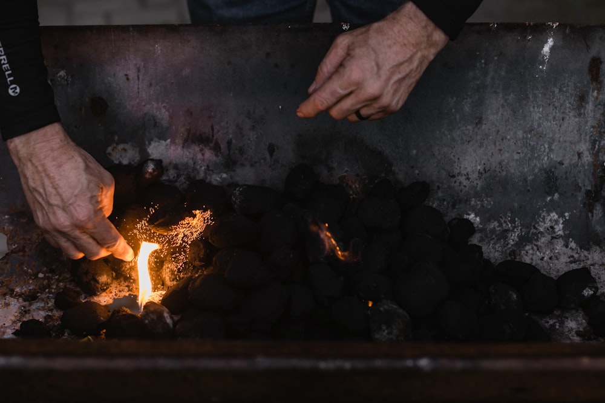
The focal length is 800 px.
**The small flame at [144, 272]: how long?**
2.6 inches

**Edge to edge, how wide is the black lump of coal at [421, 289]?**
2.0 inches

